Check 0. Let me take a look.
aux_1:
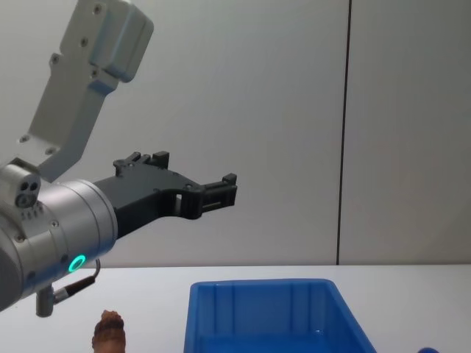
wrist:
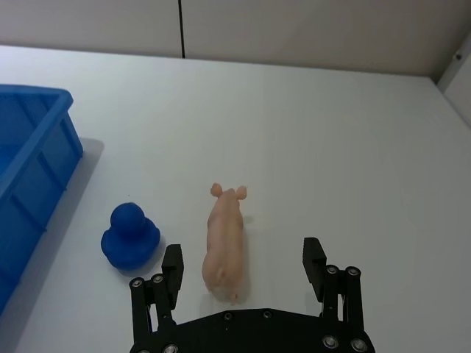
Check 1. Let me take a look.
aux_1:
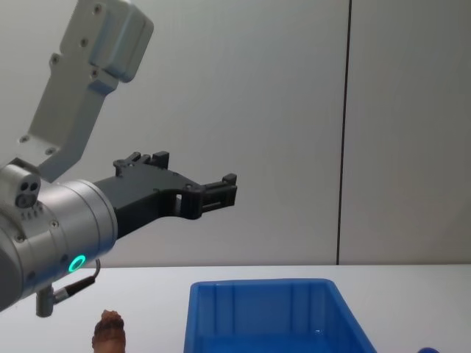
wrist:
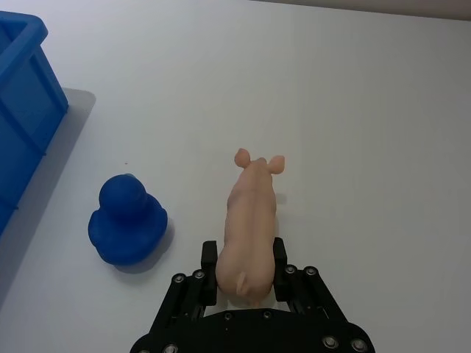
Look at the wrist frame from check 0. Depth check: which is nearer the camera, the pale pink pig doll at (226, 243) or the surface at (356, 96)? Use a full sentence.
Between the surface at (356, 96) and the pale pink pig doll at (226, 243), the nearer to the camera turns out to be the pale pink pig doll at (226, 243).

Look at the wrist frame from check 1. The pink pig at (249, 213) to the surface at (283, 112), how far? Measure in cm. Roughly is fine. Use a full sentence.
Taking depth into account, the pink pig at (249, 213) and the surface at (283, 112) are 14 centimeters apart.

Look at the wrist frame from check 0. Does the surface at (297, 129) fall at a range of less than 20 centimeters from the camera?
no

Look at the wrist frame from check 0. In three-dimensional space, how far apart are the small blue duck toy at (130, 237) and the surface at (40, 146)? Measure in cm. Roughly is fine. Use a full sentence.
Measured point to point, the small blue duck toy at (130, 237) and the surface at (40, 146) are 11 centimeters apart.

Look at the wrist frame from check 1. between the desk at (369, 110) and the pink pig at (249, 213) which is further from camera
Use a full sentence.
Between the desk at (369, 110) and the pink pig at (249, 213), the greater distance from the camera belongs to the desk.

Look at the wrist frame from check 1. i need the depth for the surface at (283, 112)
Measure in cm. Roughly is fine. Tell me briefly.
The depth of the surface at (283, 112) is 27 centimeters.

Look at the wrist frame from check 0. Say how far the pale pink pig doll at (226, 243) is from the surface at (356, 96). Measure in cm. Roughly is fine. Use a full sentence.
The Euclidean distance from the pale pink pig doll at (226, 243) to the surface at (356, 96) measures 34 centimeters.

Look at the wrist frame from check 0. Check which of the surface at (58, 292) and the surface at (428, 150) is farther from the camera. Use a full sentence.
Looking at the surface at (58, 292) and the surface at (428, 150), the one further back is the surface at (428, 150).

